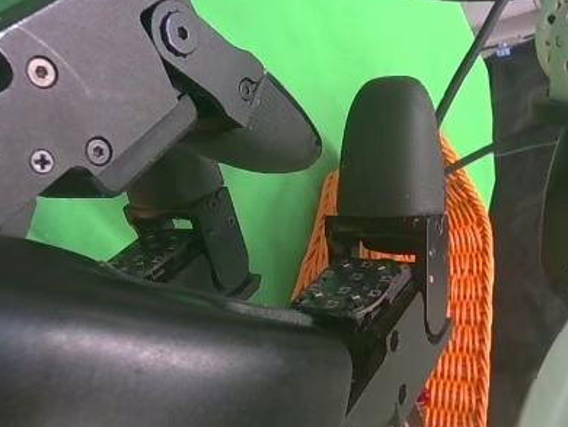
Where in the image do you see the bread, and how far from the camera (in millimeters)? I don't see the bread anywhere in the frame.
Find the basket and give the pixel. <468, 347>
what is distance of point <447, 414> to the camera
Use millimeters. 437mm
